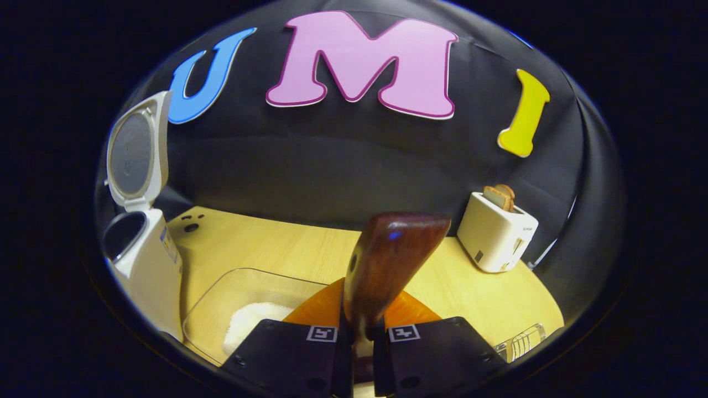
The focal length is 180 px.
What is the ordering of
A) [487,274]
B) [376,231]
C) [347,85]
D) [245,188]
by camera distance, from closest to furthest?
[376,231] → [347,85] → [487,274] → [245,188]

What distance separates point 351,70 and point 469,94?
0.239 m

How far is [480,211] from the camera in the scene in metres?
0.363

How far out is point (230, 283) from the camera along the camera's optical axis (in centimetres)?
17.5

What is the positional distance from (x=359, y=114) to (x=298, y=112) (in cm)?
11.4

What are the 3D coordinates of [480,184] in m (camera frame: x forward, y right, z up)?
(0.383, 0.329, 0.058)

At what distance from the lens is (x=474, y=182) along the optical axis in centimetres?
37.7

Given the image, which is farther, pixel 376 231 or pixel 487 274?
pixel 487 274

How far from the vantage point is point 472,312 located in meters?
0.214

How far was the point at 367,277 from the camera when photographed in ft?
0.202

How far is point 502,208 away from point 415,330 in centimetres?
40.1

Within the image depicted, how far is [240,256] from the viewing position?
319 mm

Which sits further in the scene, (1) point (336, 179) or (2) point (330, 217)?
(2) point (330, 217)

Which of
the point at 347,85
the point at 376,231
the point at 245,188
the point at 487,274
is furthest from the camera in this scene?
the point at 245,188

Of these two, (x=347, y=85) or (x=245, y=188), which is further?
(x=245, y=188)

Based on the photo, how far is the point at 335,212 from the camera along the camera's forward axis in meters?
0.432

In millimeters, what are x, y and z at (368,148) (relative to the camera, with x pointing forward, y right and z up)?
(330, 24, 124)

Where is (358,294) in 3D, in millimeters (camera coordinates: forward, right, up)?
(67, 1, -44)

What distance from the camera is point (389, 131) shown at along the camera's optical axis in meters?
0.307

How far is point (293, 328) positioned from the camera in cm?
6.1

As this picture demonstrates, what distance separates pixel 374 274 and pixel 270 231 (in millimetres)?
430

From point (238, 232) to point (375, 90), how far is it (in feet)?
1.593

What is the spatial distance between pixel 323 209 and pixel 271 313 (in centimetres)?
29.4
